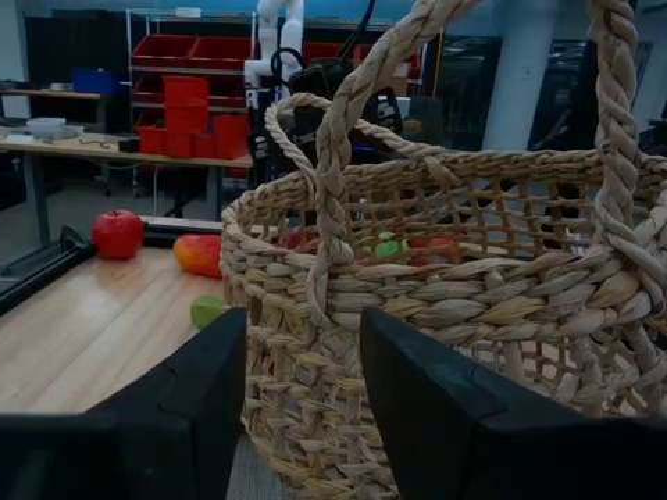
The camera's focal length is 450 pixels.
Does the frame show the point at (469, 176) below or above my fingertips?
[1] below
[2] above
2
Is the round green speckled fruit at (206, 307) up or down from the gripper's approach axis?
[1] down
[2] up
1
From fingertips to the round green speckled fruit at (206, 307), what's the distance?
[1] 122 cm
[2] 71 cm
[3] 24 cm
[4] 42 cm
4
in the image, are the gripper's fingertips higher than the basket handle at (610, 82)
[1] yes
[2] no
2
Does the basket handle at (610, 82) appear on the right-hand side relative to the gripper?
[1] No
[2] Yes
2
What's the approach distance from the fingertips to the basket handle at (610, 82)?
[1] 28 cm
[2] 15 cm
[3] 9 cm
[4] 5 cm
3
